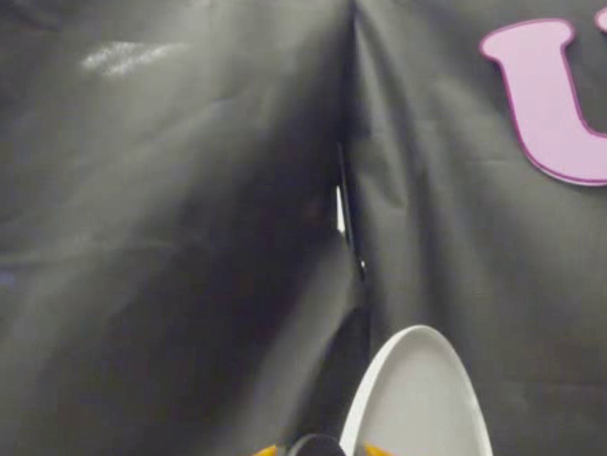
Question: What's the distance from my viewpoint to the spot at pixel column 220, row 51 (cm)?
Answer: Approx. 48.2 cm

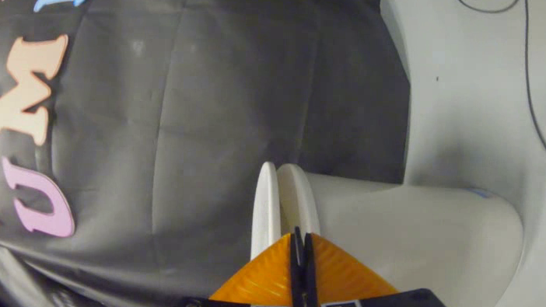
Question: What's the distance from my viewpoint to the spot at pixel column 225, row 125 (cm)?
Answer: Approx. 50.1 cm

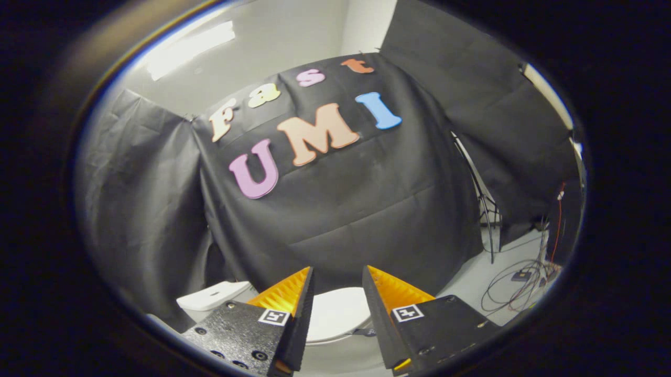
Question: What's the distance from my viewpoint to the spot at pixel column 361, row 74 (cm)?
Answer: Approx. 80.4 cm

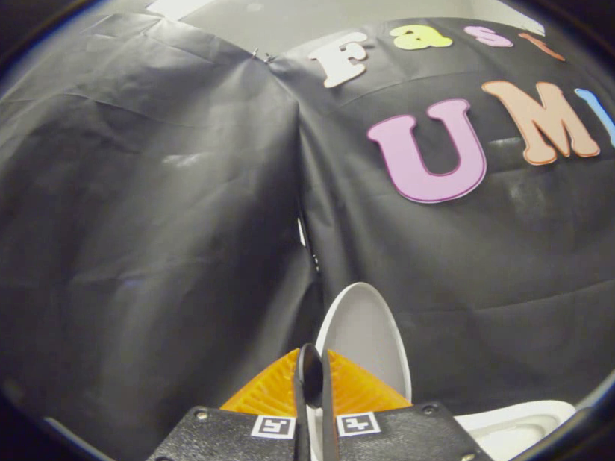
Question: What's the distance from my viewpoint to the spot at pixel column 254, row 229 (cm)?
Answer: Approx. 46.3 cm

